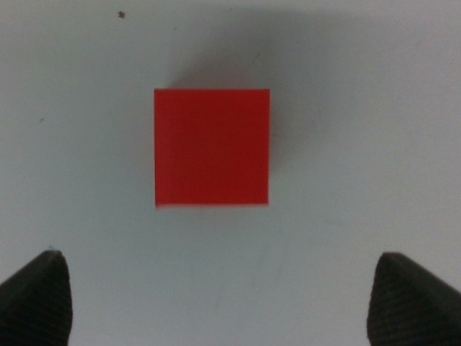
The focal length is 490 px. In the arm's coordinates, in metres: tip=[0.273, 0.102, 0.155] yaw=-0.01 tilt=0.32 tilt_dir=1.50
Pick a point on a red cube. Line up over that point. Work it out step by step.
Red cube: pixel (211, 121)
Spot straight below the gripper: (197, 215)
Error right in the image ≈ 0.004 m
Error up in the image ≈ 0.047 m
Image right, in the arm's axes = (cos(yaw), sin(yaw)) = (cos(-0.01), sin(-0.01)) = (1.000, -0.010)
Image up, in the arm's axes = (-sin(yaw), cos(yaw)) = (0.010, 1.000)
Move = error right × image right + error up × image up = 0.004 × (1.000, -0.010) + 0.047 × (0.010, 1.000) = (0.004, 0.047) m
New position = tip + move = (0.273, 0.102) + (0.004, 0.047) = (0.277, 0.149) m
Distance to move = √(0.004² + 0.047²) = 0.047 m
Lined up before moving (within 0.02 m)? 0.047 ≥ 0.02, so no
